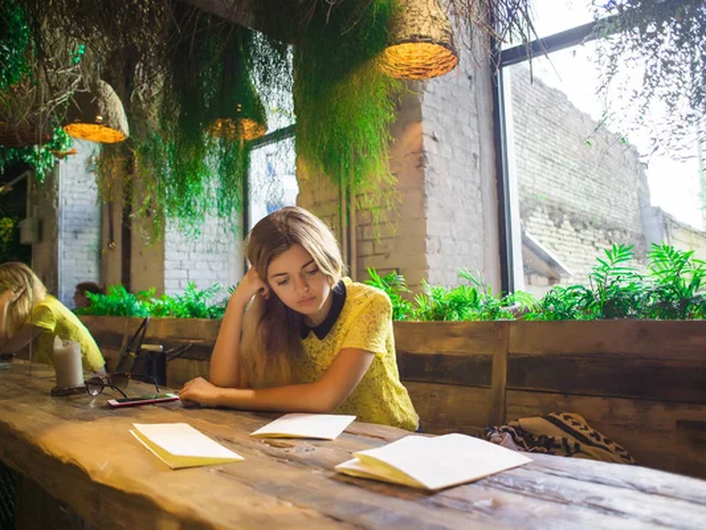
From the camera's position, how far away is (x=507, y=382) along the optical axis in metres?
1.70

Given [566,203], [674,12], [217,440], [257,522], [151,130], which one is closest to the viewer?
[257,522]

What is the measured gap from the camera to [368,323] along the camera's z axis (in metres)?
1.45

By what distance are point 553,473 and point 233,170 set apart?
6.29ft

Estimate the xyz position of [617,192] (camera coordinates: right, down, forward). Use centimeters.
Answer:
(142, -39, 300)

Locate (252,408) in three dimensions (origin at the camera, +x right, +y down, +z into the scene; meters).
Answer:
(-0.25, 0.36, 1.36)

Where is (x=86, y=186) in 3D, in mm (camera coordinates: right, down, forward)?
(-3175, -940, 6488)

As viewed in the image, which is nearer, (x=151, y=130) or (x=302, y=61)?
(x=302, y=61)

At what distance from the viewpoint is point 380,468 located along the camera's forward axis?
2.61 feet

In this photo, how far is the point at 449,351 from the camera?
1.84 meters

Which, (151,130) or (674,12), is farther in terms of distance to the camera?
(151,130)

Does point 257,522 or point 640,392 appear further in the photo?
point 640,392

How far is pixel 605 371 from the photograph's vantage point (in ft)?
5.02

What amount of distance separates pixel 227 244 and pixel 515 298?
225 cm

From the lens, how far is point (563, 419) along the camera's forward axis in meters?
1.54

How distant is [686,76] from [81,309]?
4.30 metres

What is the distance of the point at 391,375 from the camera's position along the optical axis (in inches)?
62.2

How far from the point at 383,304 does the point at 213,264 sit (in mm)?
4612

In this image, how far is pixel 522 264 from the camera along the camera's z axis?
3.52 m

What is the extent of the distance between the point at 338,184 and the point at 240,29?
682 millimetres

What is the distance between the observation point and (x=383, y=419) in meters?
1.52

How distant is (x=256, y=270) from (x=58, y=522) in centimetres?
88

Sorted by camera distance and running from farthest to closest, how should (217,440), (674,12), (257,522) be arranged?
(674,12), (217,440), (257,522)
